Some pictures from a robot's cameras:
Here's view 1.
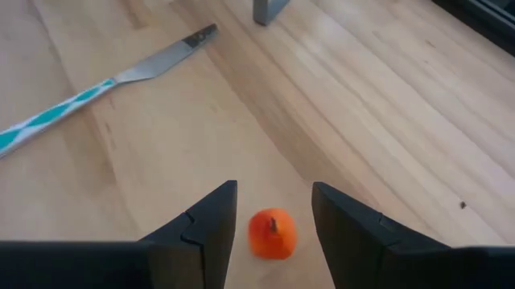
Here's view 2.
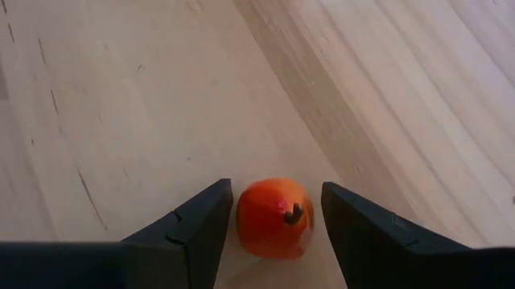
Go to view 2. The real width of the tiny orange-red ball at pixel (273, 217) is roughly 0.028 m.
